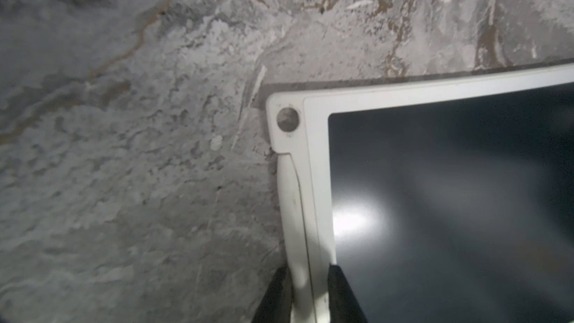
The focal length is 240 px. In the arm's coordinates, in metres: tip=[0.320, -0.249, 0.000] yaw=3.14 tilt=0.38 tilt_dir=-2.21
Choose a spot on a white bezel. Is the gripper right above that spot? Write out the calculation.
White bezel: pixel (315, 173)
Where the gripper would land: (310, 283)
Offset right in the image: about 0.001 m
Offset up in the image: about 0.044 m
Image right, in the arm's axes = (cos(yaw), sin(yaw)) = (cos(3.14), sin(3.14)) = (-1.000, 0.002)
Image up, in the arm's axes = (-sin(yaw), cos(yaw)) = (-0.002, -1.000)
Move = offset right * image right + offset up * image up = 0.001 * (-1.000, 0.002) + 0.044 * (-0.002, -1.000) = (-0.001, -0.044) m
Target = tip + move = (0.320, -0.249) + (-0.001, -0.044) = (0.319, -0.293) m
Length of the move = sqrt((-0.001)^2 + (-0.044)^2) = 0.044 m
Lined up (within 0.02 m)? 0.044 >= 0.02, so no
